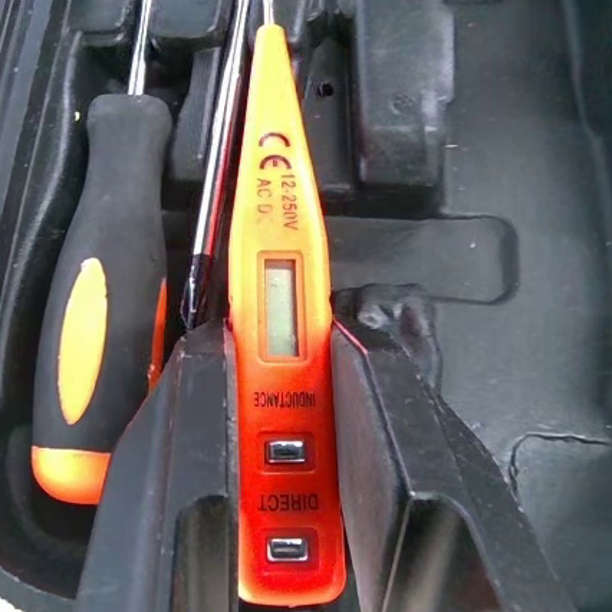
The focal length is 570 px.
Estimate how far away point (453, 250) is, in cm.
12.2
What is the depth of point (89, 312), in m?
0.108
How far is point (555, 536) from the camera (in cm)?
10.6
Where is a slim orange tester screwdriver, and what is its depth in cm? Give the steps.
Pixel: (279, 276)
Endpoints: (228, 285), (329, 282)
Size in pixels = √((329 - 228)² + (285 - 282)²) = 101 px
Real size ≈ 1.7 cm
Distance = focal length × real size / size in pixels = 570 × 1.7 / 101 = 9.6 cm
